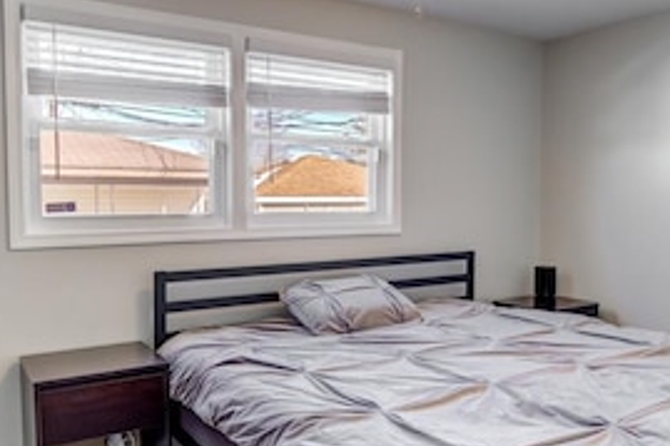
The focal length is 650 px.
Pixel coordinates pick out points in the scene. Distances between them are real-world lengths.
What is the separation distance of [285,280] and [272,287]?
3.3 inches

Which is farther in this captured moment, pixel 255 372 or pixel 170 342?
pixel 170 342

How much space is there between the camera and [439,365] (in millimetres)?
2643

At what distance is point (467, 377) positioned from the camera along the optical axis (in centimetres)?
246

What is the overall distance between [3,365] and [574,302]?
3444 millimetres

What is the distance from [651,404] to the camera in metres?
2.04

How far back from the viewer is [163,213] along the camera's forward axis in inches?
136

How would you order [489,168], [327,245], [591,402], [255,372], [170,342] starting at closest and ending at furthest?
[591,402]
[255,372]
[170,342]
[327,245]
[489,168]

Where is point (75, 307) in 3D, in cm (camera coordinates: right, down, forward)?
(-122, 40, 320)

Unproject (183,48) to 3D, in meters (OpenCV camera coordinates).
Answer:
(-0.77, -0.90, 3.44)

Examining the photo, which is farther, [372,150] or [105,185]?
[372,150]

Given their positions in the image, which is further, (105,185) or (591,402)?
(105,185)

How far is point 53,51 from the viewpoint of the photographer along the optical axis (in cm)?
314

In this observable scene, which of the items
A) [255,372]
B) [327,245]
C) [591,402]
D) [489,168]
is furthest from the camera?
[489,168]

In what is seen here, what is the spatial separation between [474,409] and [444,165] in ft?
8.18

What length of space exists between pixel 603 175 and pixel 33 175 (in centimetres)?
351

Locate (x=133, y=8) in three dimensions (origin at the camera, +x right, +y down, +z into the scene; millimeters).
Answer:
(-969, -1045, 3277)

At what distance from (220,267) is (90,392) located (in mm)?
981

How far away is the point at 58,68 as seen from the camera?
315cm

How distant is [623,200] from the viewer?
4.28 meters

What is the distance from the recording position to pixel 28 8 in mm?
3063

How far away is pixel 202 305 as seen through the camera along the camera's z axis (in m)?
3.48

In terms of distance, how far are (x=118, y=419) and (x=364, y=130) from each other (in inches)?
86.9
